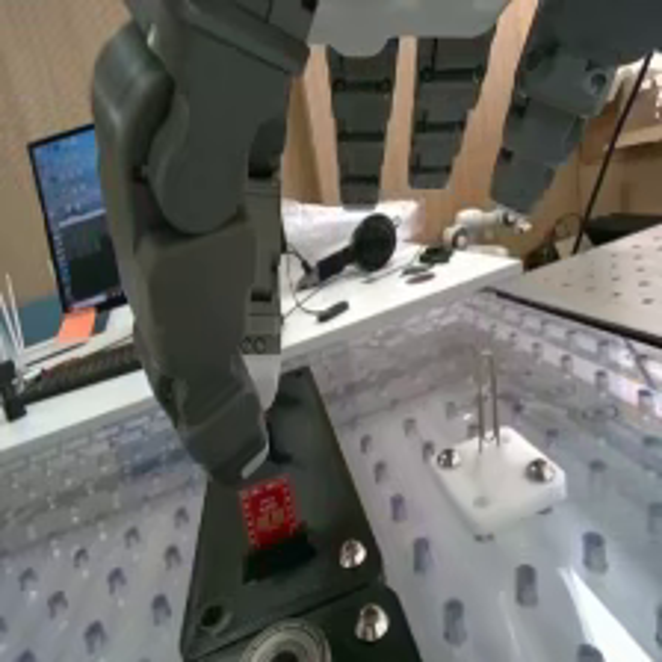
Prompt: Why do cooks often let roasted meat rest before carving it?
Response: To help it keep its juices

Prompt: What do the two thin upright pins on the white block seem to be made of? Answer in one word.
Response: Metal

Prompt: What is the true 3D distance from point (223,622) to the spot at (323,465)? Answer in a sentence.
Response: That's roughly 7.4 centimeters.

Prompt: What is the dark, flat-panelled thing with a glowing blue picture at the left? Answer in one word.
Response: Monitor

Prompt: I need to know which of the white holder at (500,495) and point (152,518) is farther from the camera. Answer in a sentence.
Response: Point (152,518) is more distant.

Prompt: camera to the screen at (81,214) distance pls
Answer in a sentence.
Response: The depth is 94.4 centimeters.

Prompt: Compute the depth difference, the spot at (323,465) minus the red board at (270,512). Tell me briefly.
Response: by 4.6 centimeters

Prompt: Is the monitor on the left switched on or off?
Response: The monitor is switched on.

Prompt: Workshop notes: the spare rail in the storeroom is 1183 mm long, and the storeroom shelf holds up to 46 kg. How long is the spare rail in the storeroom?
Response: The spare rail in the storeroom is 1183 mm long.

